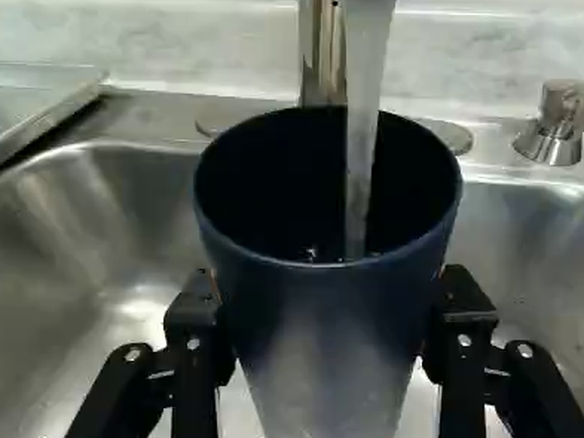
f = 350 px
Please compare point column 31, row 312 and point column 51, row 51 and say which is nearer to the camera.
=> Point column 31, row 312.
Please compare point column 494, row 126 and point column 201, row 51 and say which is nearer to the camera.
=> Point column 494, row 126.
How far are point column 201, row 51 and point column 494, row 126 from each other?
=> About 32 centimetres.
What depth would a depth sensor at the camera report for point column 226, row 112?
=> About 37 centimetres.
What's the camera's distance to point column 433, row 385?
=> About 35 centimetres.
